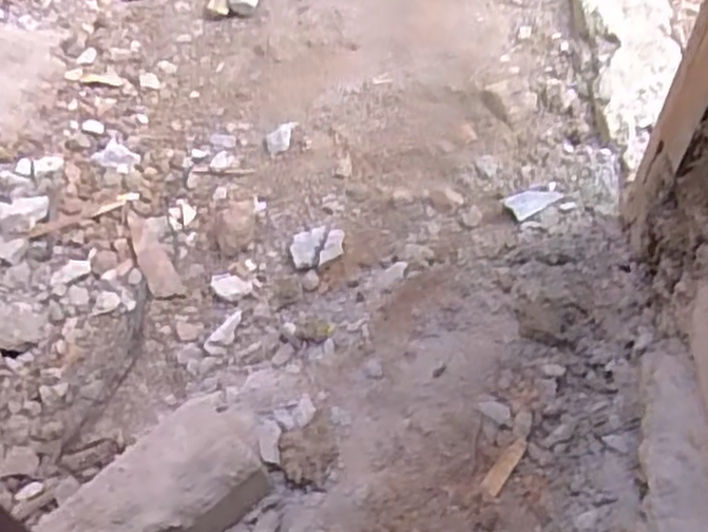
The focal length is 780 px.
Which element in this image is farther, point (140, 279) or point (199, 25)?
point (199, 25)

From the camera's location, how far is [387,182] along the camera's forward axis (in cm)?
88.6

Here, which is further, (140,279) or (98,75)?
(98,75)

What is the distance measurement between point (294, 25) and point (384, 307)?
1.515 ft

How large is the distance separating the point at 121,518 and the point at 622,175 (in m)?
0.573

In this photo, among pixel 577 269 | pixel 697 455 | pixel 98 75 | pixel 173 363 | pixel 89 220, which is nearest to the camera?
pixel 697 455

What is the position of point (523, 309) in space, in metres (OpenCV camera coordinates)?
(0.162, 0.042, 0.741)

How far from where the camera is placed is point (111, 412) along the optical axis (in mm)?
801

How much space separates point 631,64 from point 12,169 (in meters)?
0.757

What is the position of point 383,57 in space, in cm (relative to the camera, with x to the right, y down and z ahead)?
(3.7, -26.1, 97.6)

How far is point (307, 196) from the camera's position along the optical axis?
0.887m

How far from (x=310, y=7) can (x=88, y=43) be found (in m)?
0.339

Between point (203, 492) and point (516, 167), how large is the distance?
0.480m

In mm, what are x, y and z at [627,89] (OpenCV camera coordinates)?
(300, -194, 854)

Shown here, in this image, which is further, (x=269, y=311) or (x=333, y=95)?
(x=333, y=95)

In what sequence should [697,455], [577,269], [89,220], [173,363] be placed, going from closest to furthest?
[697,455], [577,269], [173,363], [89,220]

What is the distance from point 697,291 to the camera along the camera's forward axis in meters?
0.603

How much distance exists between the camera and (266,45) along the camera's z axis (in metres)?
1.058

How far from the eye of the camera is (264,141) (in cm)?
96.3

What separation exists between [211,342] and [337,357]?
0.145 m

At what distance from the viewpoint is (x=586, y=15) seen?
926mm

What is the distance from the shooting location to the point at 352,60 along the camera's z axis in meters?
0.989

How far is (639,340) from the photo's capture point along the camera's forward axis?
0.680 meters
